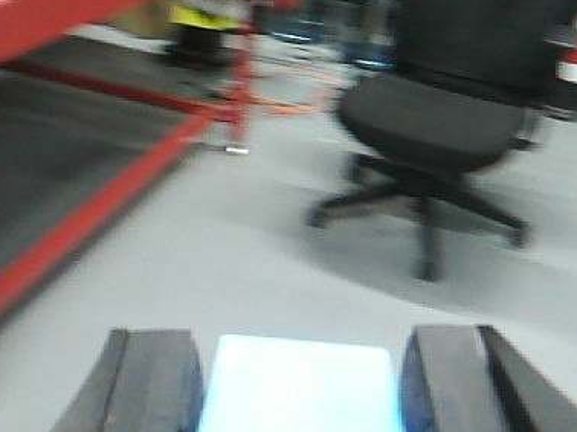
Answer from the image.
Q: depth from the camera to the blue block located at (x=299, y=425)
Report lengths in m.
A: 0.10 m
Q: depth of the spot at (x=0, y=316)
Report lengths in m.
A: 1.71 m
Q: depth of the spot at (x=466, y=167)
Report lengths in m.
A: 1.75 m
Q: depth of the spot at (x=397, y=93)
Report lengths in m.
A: 2.01 m
